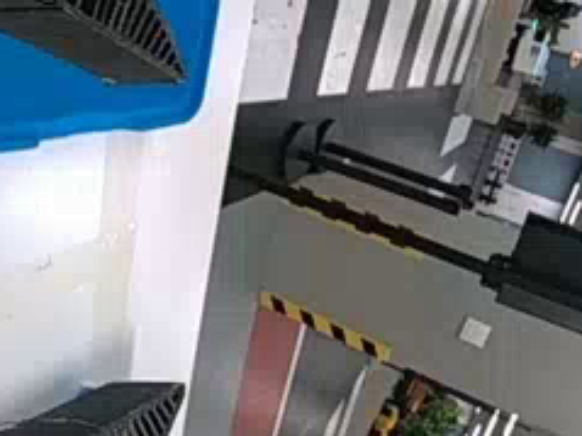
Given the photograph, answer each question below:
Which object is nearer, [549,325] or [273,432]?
[549,325]

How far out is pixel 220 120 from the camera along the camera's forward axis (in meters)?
0.660

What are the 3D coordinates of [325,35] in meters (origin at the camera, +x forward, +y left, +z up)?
(2.553, -0.172, 0.877)

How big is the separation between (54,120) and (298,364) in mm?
3905

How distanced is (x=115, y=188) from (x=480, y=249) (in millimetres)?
2300

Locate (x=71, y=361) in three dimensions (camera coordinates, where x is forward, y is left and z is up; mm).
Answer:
(586, 224, -151)

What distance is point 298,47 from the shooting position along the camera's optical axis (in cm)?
238.2

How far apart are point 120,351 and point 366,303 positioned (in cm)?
214.9

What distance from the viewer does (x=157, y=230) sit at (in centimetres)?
63.2

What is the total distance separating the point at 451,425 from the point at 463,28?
7.705 meters

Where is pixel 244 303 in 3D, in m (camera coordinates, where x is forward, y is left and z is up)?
(2.872, 0.233, -0.456)

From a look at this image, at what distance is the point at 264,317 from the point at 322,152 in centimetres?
103.8

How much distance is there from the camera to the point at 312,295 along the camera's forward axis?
9.308 feet

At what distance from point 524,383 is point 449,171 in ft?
19.052

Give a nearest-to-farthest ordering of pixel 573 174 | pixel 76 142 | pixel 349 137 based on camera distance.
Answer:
pixel 76 142 < pixel 349 137 < pixel 573 174

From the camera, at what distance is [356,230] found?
2631mm

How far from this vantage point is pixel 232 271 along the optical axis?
8.551 feet

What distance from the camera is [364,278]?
2.675 metres

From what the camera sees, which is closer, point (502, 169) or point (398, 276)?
point (398, 276)

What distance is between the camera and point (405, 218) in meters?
2.698

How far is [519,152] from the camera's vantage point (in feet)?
39.453

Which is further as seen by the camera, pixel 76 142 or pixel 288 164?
pixel 288 164

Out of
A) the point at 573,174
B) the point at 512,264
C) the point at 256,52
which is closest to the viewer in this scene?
the point at 512,264
